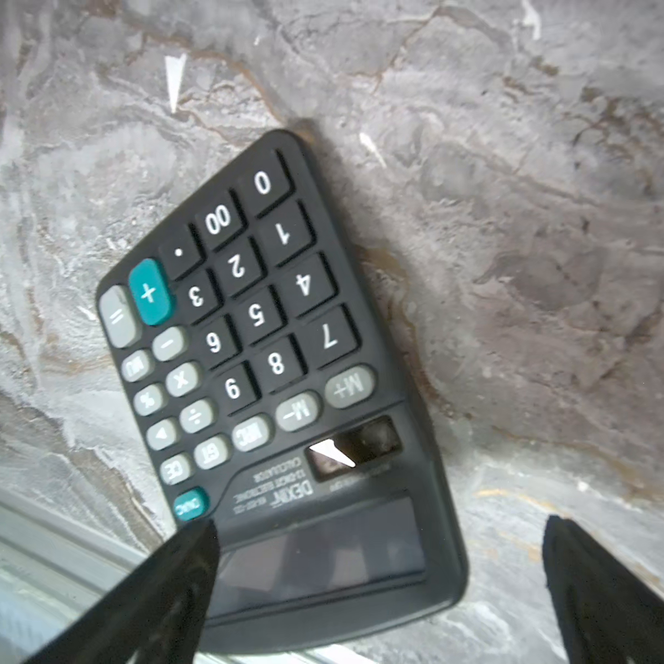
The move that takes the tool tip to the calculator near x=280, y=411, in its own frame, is 3.6 centimetres to the left, 0.7 centimetres up and 3.9 centimetres forward.
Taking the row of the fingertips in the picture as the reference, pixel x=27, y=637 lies below it.
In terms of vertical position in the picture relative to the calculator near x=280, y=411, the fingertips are further down.
